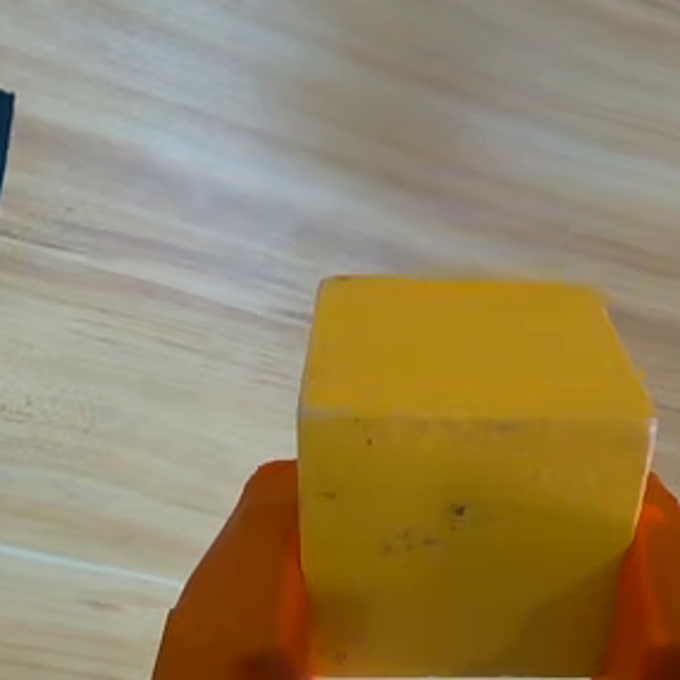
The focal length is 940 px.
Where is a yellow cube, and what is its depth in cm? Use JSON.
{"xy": [476, 416], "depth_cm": 10.6}
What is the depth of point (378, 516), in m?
0.113
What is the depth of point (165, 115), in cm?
22.1
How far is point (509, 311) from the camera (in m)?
0.126
